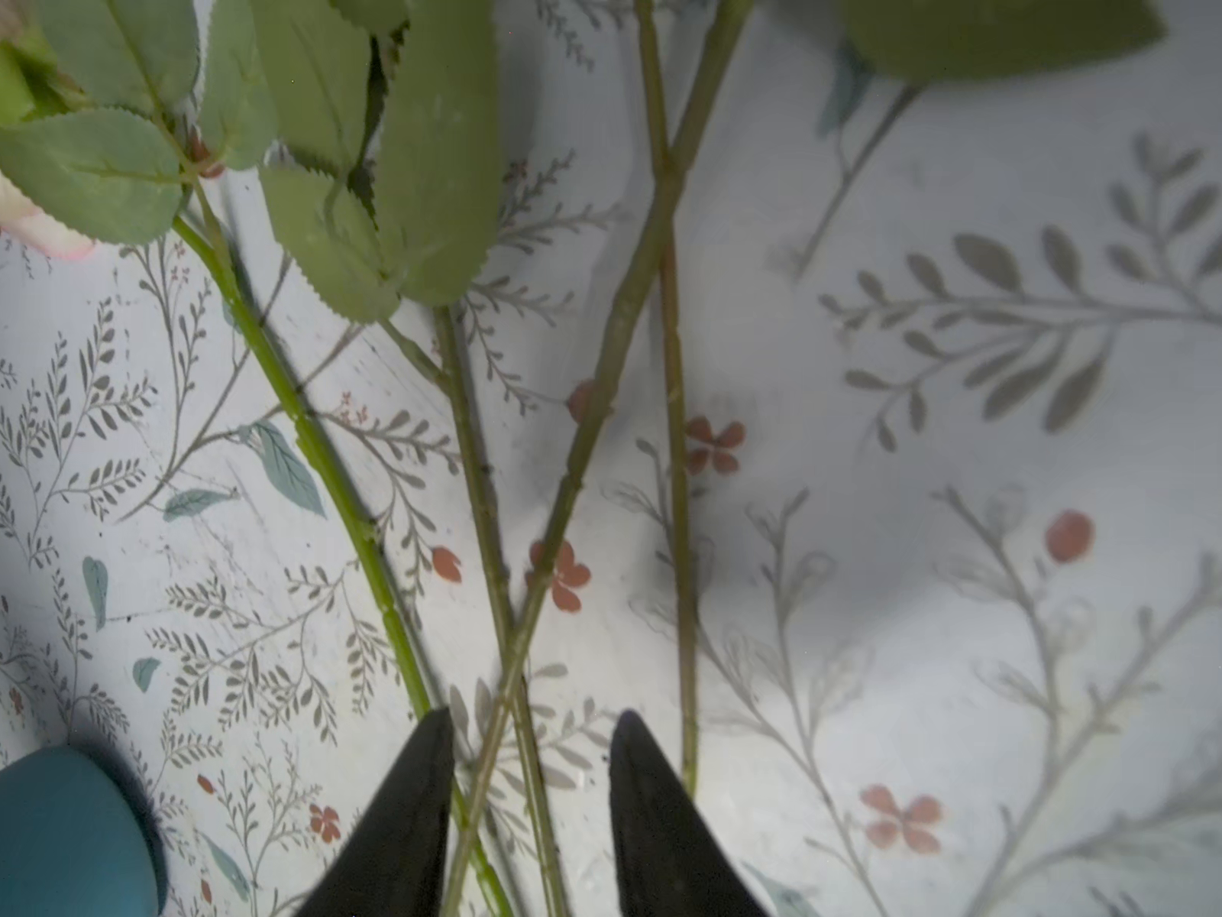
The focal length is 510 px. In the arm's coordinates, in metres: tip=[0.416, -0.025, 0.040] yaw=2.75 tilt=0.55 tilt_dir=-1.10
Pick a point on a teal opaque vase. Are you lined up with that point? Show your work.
Teal opaque vase: at (36, 845)
Going straight down, the gripper lands at: (590, 666)
Gap right in the picture ≈ -0.205 m
Gap up in the picture ≈ -0.101 m
Picture right, in the arm's axes = (cos(yaw), sin(yaw)) = (cos(2.75), sin(2.75)) = (-0.924, 0.382)
Picture up, in the arm's axes = (-sin(yaw), cos(yaw)) = (-0.382, -0.924)
Move = gap right × picture right + gap up × picture up = -0.205 × (-0.924, 0.382) + (-0.101) × (-0.382, -0.924) = (0.228, 0.015) m
Goal = tip + move = (0.416, -0.025) + (0.228, 0.015) = (0.644, -0.010) m
Length of the move = √(0.228² + 0.015²) = 0.228 m
Lined up (within 0.02 m)? 0.228 ≥ 0.02, so no
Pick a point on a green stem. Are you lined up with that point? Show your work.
Green stem: at (316, 447)
Going straight down, the gripper lands at: (590, 666)
Gap right in the picture ≈ -0.080 m
Gap up in the picture ≈ 0.045 m
Picture right, in the arm's axes = (cos(yaw), sin(yaw)) = (cos(2.75), sin(2.75)) = (-0.924, 0.382)
Picture up, in the arm's axes = (-sin(yaw), cos(yaw)) = (-0.382, -0.924)
Move = gap right × picture right + gap up × picture up = -0.080 × (-0.924, 0.382) + 0.045 × (-0.382, -0.924) = (0.057, -0.072) m
Goal = tip + move = (0.416, -0.025) + (0.057, -0.072) = (0.473, -0.097) m
Length of the move = √(0.057² + (-0.072)²) = 0.092 m
Lined up (within 0.02 m)? 0.092 ≥ 0.02, so no
